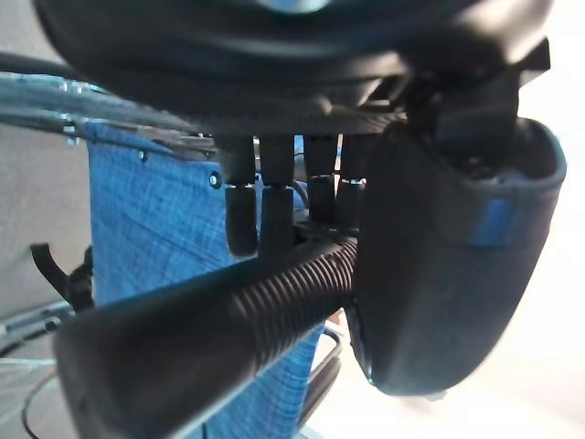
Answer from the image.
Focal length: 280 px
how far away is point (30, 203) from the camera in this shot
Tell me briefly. From the lens, point (30, 203) is about 22.8 inches away.
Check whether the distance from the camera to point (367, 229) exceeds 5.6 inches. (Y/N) N
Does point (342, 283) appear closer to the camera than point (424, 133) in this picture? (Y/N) N
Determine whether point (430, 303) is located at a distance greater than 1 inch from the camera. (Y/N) Y
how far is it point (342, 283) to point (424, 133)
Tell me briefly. The distance from point (342, 283) to point (424, 133) is 1.9 inches.
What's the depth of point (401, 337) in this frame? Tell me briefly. Point (401, 337) sits 3.0 inches from the camera.
